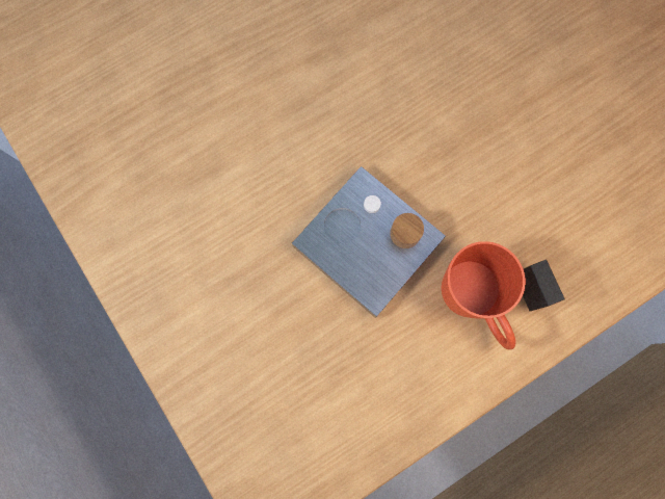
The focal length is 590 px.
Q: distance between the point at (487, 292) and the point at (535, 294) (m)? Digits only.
0.062
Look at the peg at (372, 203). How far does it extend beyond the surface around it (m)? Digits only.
0.009
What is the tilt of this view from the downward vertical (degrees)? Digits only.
11
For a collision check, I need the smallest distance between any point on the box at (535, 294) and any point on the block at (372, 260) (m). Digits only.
0.100
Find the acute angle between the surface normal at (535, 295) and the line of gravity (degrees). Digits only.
90
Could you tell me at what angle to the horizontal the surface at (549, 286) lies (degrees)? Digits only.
0
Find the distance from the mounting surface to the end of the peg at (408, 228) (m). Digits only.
0.028
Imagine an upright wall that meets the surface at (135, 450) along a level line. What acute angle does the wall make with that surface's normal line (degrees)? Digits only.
90
